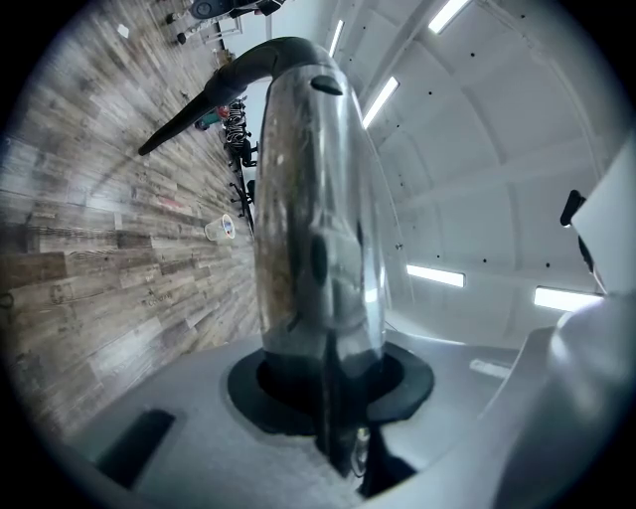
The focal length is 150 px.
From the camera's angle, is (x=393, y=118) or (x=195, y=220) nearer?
(x=195, y=220)

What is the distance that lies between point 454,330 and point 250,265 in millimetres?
4092

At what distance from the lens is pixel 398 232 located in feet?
9.818

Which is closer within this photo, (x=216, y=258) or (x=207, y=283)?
(x=207, y=283)

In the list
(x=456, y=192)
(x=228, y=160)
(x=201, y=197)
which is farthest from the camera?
(x=228, y=160)

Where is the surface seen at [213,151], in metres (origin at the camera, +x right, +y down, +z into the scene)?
(-1.742, -1.589, 1.805)

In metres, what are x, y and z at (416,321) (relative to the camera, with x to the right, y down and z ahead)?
(2.052, 1.534, 2.828)

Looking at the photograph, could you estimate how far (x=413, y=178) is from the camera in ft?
9.570

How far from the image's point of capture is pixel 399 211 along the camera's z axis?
3.706 metres

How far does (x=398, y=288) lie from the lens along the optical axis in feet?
12.915

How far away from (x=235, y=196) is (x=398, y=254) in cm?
399.7

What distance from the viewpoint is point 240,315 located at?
165.1 centimetres

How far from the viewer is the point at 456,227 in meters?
2.308

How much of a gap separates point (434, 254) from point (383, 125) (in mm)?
3382

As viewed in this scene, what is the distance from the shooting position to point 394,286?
153.24 inches

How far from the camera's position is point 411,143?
2535 millimetres

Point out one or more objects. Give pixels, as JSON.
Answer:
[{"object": "floor", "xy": [89, 268]}, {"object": "black hose", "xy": [188, 118]}, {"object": "chrome tube", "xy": [318, 220]}]

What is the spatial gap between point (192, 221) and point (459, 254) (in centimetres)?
412.4
